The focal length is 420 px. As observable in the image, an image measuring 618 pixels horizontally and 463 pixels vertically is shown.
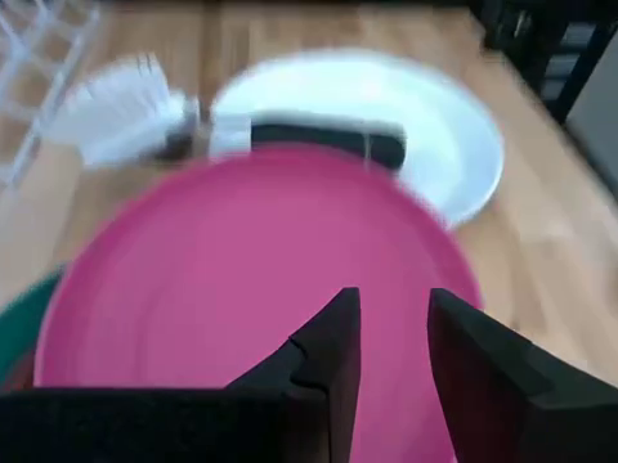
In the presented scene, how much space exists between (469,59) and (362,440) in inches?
15.78

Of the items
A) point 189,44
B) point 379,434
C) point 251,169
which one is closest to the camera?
point 379,434

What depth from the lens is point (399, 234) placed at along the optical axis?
221mm

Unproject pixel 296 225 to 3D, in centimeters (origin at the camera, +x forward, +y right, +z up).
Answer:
(23.2, -0.6, 0.3)

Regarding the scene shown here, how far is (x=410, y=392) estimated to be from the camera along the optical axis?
0.603 ft

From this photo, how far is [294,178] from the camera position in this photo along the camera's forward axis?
0.776 ft

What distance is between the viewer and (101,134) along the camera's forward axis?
263 millimetres

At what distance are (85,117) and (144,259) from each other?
0.106m

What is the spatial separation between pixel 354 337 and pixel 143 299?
6.17 inches

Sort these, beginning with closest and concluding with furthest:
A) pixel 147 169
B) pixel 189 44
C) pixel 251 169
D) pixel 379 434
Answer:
1. pixel 379 434
2. pixel 251 169
3. pixel 147 169
4. pixel 189 44

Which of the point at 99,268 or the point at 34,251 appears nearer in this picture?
the point at 99,268

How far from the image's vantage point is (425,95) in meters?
0.369

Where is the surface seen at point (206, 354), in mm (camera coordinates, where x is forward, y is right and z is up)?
(201, -48, -58)

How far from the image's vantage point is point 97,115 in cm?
26.0

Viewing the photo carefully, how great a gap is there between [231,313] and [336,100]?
0.228m

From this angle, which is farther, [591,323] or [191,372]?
[591,323]

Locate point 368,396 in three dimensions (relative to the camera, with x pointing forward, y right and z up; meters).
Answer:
(0.187, 0.027, -0.075)

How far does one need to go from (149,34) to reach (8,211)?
0.240 metres

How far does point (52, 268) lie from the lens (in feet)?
0.868

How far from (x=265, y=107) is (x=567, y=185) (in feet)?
0.829

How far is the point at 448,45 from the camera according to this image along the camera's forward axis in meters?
0.446

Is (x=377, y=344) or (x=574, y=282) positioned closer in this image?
(x=377, y=344)

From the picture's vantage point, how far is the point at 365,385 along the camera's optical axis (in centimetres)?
19.0
